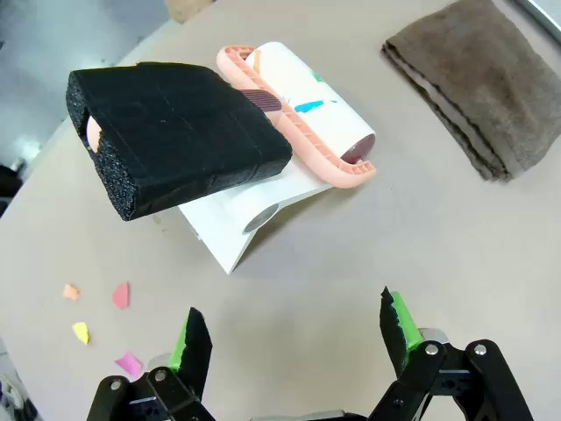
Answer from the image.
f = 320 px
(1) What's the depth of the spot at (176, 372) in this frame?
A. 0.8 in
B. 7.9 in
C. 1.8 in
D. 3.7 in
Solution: D.
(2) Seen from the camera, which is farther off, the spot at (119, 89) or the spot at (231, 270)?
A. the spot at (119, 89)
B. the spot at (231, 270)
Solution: B.
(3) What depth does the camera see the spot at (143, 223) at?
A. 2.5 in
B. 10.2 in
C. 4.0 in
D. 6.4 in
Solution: B.
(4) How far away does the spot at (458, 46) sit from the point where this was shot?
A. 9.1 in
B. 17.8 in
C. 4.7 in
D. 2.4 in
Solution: A.
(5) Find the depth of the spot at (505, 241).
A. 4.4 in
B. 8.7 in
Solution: B.
